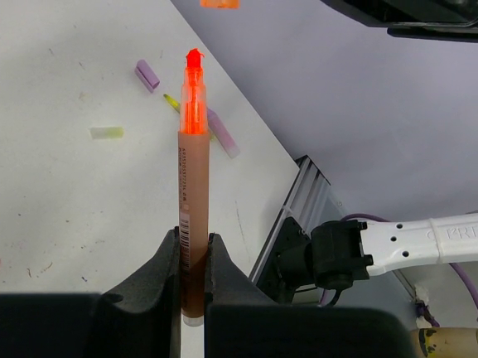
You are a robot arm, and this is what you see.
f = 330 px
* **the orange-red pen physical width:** 1 centimeter
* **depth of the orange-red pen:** 11 centimeters
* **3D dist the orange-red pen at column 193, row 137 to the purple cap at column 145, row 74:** 40 centimeters
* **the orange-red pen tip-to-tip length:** 10 centimeters
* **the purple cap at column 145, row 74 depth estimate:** 46 centimeters
